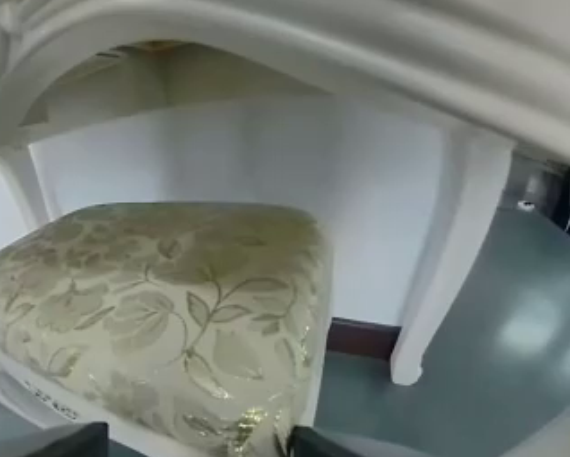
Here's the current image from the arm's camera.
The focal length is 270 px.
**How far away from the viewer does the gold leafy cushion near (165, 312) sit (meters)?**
0.099 meters

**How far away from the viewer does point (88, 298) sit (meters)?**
0.098 meters

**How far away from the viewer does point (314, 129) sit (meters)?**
0.471 meters

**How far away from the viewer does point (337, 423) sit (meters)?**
0.478 meters

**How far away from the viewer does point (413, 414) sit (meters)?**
0.497 meters

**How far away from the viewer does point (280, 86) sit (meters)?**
0.426 meters

